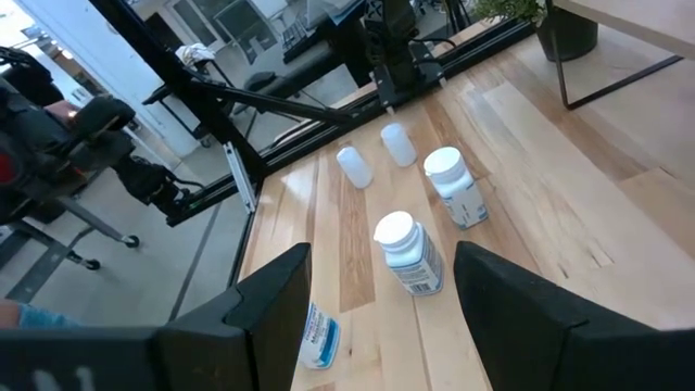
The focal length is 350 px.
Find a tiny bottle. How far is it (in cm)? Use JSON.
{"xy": [396, 141], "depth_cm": 50.7}
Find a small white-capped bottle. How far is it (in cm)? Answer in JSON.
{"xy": [411, 254], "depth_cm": 32.9}
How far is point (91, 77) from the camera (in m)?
3.679
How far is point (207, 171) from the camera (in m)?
3.491
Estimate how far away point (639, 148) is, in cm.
35.3
